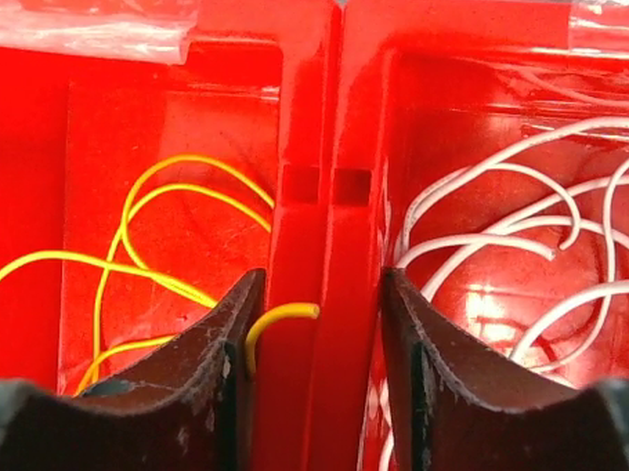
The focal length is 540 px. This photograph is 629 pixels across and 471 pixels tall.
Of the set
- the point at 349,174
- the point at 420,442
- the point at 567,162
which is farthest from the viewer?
the point at 567,162

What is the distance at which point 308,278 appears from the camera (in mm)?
111

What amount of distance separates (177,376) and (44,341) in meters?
0.140

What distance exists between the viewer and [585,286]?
0.528ft

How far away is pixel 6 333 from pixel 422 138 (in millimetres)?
150

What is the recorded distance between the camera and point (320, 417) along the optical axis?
112 mm

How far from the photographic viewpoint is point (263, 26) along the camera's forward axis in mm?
109

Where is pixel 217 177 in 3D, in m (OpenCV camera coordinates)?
(-0.032, -0.020, 0.183)

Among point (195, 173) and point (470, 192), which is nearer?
point (470, 192)

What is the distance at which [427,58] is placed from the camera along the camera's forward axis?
4.27 inches

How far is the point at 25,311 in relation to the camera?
188mm

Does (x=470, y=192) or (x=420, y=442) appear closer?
(x=420, y=442)

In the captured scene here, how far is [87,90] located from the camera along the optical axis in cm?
18.9

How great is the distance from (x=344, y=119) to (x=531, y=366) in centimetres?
10.6

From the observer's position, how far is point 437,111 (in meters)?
0.161

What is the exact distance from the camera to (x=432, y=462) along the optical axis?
0.257ft

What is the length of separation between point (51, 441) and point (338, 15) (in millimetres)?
93

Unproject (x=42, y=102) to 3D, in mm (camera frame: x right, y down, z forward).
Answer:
(-91, -45, 181)

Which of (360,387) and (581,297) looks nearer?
(360,387)

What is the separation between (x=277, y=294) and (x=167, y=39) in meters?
0.058

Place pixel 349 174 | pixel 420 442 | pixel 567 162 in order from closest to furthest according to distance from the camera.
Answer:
1. pixel 420 442
2. pixel 349 174
3. pixel 567 162

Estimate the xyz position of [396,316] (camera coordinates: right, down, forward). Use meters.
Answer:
(0.017, 0.017, 0.114)

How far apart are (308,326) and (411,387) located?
1.04 inches
